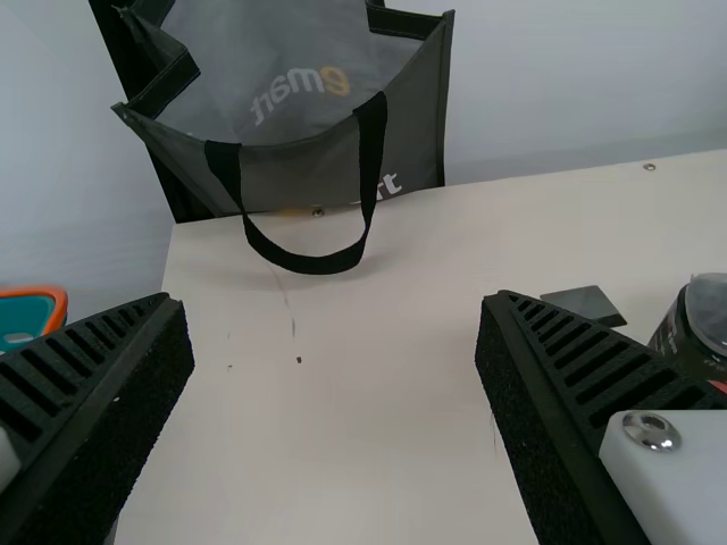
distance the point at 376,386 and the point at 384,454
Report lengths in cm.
about 5.6 centimetres
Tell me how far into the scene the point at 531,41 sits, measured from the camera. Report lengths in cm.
about 66.3 centimetres
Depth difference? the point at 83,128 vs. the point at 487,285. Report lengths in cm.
about 17.3 centimetres
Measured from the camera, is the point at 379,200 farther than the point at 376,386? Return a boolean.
true
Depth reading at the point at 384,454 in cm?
about 31.7 centimetres
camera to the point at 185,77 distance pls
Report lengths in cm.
about 35.7 centimetres
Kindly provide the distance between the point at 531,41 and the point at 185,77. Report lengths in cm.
about 53.5 centimetres
